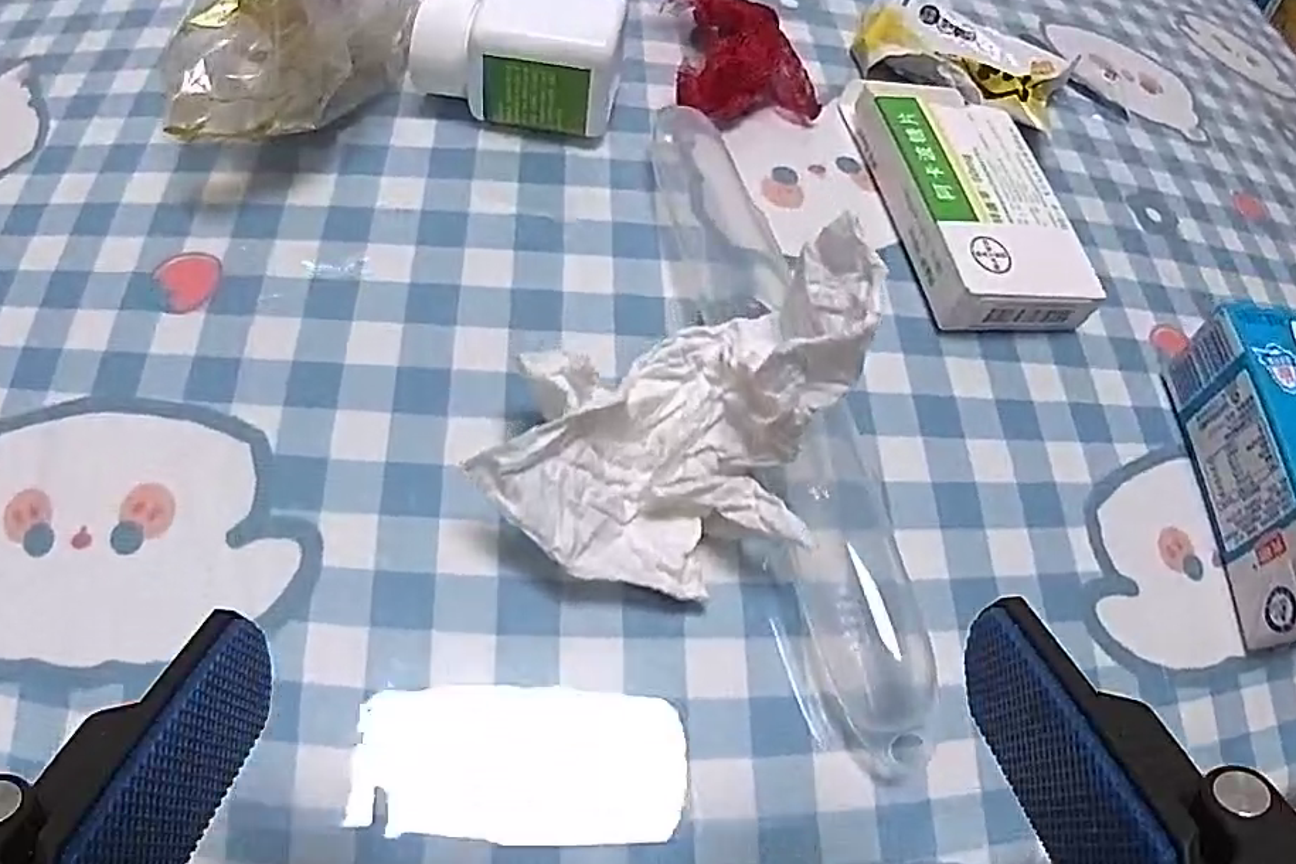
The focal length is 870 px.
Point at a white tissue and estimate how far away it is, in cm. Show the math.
Pixel: (625, 478)
Edges: (512, 520), (861, 369)
Size in pixels = sqrt((861 - 512)^2 + (520 - 369)^2) = 380 px
Actual size: about 8.1 cm
Distance = focal length * actual size / size in pixels = 870 * 8.1 / 380 = 18.5 cm
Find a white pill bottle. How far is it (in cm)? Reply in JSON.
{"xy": [531, 55], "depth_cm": 25.9}
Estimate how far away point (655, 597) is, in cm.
20.6
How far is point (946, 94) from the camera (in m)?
0.324
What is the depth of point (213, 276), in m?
0.239
